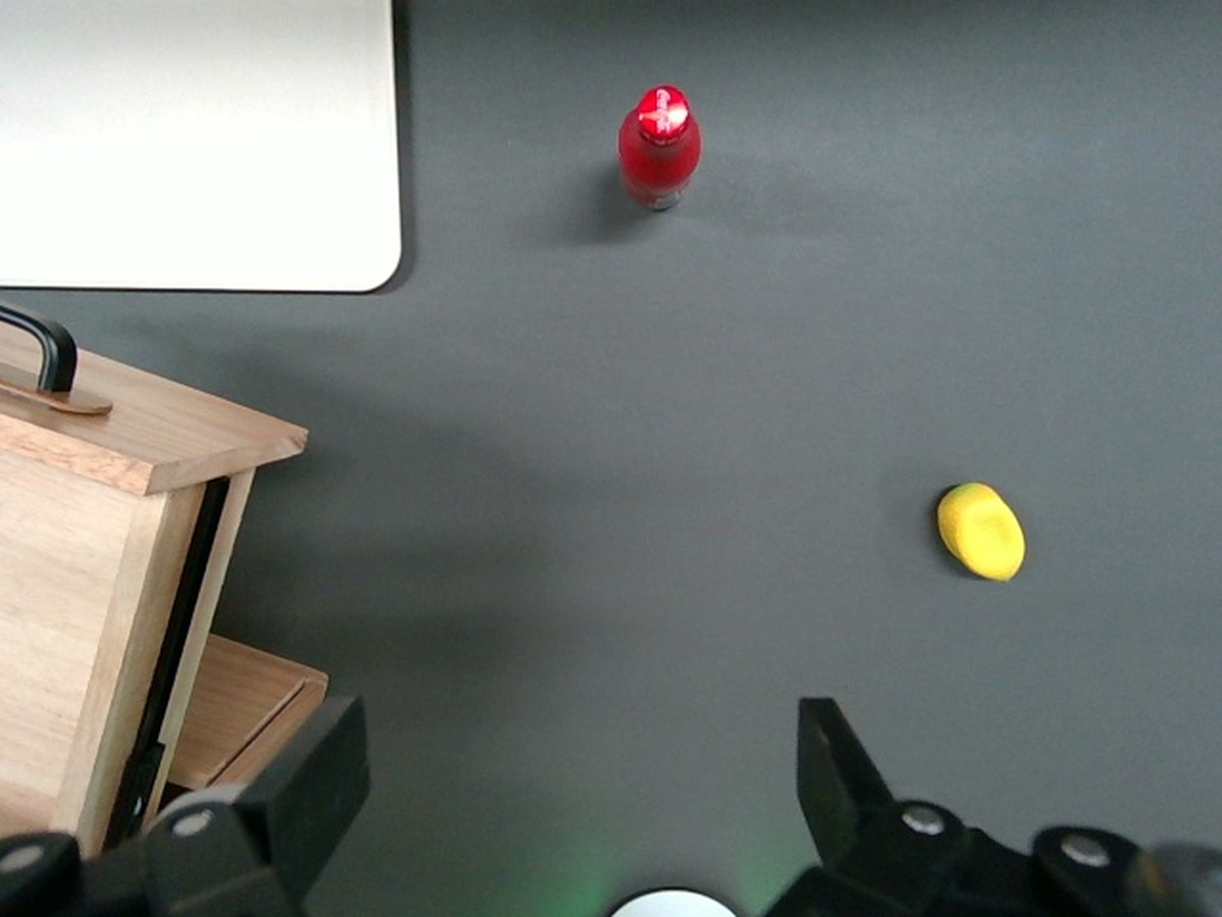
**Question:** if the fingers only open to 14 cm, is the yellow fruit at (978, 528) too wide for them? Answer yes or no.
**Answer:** no

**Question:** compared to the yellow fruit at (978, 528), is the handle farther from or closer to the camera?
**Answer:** closer

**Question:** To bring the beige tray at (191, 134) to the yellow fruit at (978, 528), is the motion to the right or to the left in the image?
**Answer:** right

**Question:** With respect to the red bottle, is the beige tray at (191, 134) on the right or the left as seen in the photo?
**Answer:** left

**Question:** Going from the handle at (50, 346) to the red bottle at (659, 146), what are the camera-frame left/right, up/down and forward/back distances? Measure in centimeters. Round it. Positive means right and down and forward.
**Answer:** (28, -12, 6)

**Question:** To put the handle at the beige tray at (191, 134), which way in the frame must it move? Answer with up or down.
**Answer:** up

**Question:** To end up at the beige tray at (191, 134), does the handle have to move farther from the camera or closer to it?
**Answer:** farther

